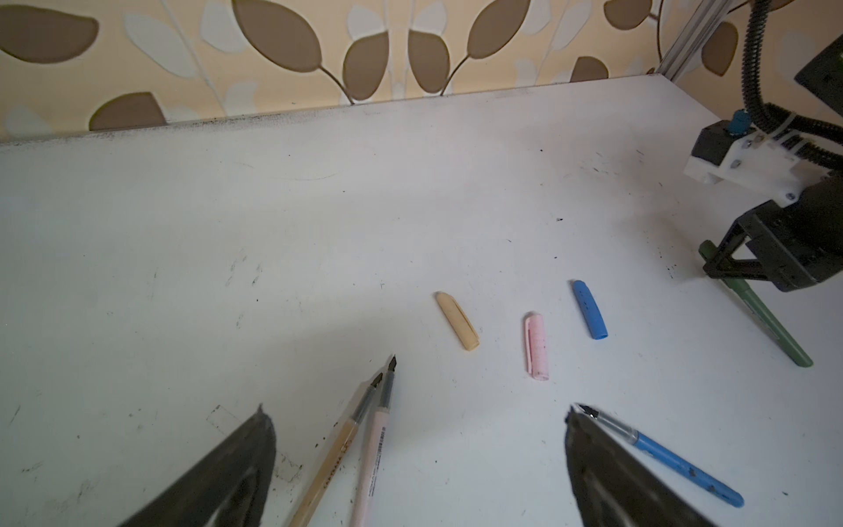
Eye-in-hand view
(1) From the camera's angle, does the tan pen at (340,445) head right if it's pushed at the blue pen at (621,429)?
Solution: yes
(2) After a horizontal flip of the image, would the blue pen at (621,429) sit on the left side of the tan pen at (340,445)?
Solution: yes
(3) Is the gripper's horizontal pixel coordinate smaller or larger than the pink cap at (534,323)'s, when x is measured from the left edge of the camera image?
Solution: smaller
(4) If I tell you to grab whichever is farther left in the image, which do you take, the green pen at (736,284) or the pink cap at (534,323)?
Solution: the pink cap
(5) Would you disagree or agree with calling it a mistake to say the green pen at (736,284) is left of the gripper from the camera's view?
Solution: agree
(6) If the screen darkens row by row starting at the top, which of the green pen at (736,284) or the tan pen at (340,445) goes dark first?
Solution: the green pen
